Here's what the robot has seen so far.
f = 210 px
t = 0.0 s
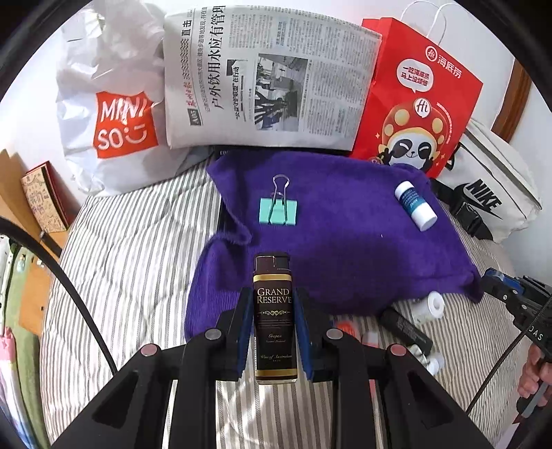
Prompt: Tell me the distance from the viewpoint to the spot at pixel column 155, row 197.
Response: 0.259 metres

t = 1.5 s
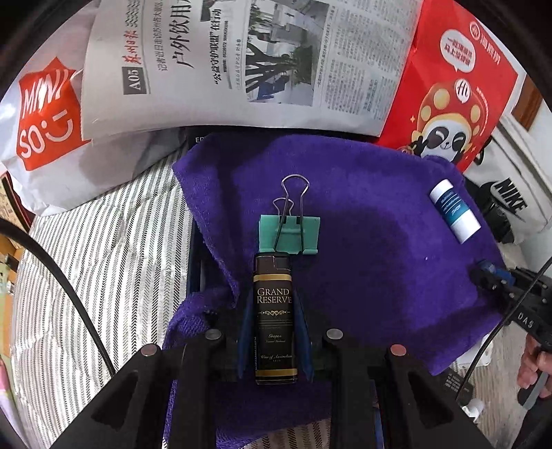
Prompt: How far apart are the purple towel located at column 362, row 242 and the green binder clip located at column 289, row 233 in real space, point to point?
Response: 0.067 metres

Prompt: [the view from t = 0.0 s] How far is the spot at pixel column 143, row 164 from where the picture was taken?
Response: 0.223 metres

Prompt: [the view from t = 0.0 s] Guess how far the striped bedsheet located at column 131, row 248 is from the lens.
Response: 0.208 metres

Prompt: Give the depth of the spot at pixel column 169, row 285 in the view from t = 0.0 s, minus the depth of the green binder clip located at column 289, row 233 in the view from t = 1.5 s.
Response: 0.048 metres

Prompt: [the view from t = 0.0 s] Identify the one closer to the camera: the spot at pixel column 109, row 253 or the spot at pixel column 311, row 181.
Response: the spot at pixel column 109, row 253

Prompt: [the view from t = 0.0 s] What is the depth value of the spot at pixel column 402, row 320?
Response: 0.176 metres

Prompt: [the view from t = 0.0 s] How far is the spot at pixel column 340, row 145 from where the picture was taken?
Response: 0.280 metres

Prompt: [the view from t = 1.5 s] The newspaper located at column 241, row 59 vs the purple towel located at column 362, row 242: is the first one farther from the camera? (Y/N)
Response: N

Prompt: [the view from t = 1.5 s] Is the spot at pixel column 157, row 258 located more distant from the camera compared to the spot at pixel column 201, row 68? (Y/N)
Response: Y

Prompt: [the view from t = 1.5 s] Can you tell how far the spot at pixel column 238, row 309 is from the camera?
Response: 0.097 metres

